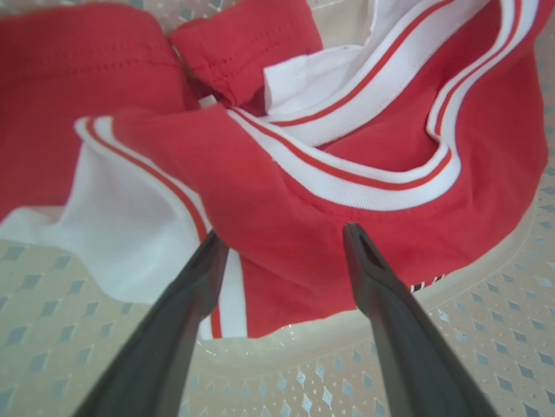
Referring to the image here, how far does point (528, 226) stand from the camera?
16.4cm

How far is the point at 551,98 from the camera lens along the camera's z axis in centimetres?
15.4

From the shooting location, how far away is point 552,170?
0.160m

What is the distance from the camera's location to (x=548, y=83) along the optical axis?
15.2 cm
